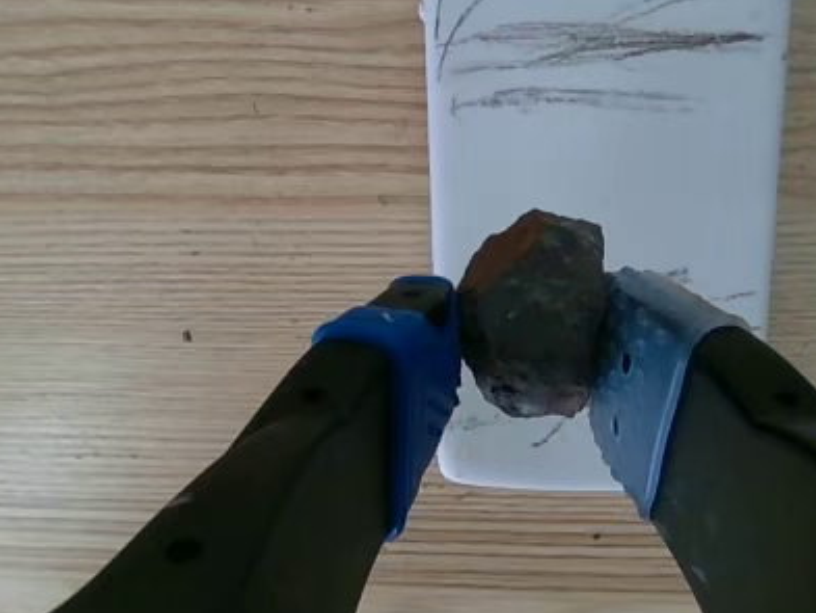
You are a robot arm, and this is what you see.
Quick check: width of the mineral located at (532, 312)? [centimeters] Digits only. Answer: 2.3
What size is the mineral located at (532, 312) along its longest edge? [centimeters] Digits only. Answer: 3.3
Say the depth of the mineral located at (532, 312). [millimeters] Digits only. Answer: 125
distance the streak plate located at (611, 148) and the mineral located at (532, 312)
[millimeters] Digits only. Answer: 37
